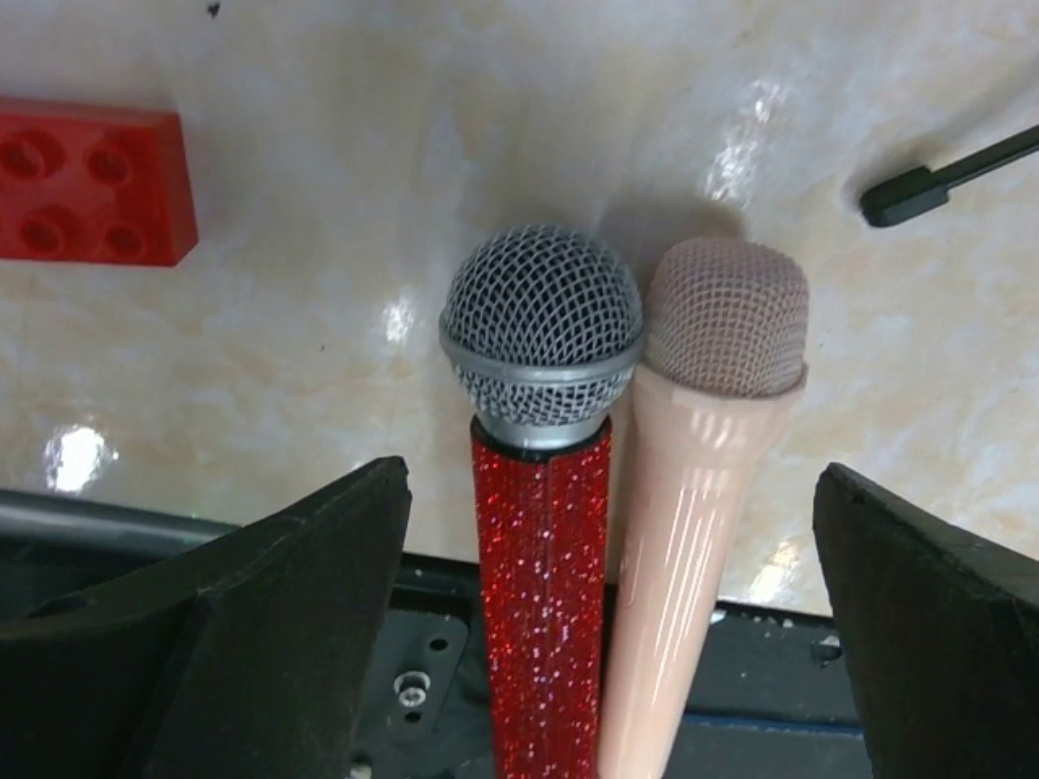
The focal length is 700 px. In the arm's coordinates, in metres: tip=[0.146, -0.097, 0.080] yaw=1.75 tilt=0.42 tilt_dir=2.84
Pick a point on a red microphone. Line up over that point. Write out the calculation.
Red microphone: at (543, 340)
Going straight down, the gripper lands at: (582, 421)
Error right in the image ≈ -0.009 m
Error up in the image ≈ 0.023 m
Image right, in the arm's axes = (cos(yaw), sin(yaw)) = (cos(1.75), sin(1.75)) = (-0.178, 0.984)
Image up, in the arm's axes = (-sin(yaw), cos(yaw)) = (-0.984, -0.178)
Move = error right · image right + error up · image up = -0.009 · (-0.178, 0.984) + 0.023 · (-0.984, -0.178) = (-0.021, -0.013) m
Target = tip + move = (0.146, -0.097) + (-0.021, -0.013) = (0.125, -0.110) m
Length of the move = √((-0.021)² + (-0.013)²) = 0.025 m
Lined up already (within 0.02 m)? 0.025 ≥ 0.02, so no
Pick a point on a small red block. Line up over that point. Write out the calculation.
Small red block: at (39, 179)
Going straight down, the gripper lands at: (582, 421)
Error right in the image ≈ -0.110 m
Error up in the image ≈ 0.057 m
Image right, in the arm's axes = (cos(yaw), sin(yaw)) = (cos(1.75), sin(1.75)) = (-0.178, 0.984)
Image up, in the arm's axes = (-sin(yaw), cos(yaw)) = (-0.984, -0.178)
Move = error right · image right + error up · image up = -0.110 · (-0.178, 0.984) + 0.057 · (-0.984, -0.178) = (-0.037, -0.118) m
Target = tip + move = (0.146, -0.097) + (-0.037, -0.118) = (0.109, -0.215) m
Length of the move = √((-0.037)² + (-0.118)²) = 0.124 m
Lined up already (within 0.02 m)? 0.124 ≥ 0.02, so no
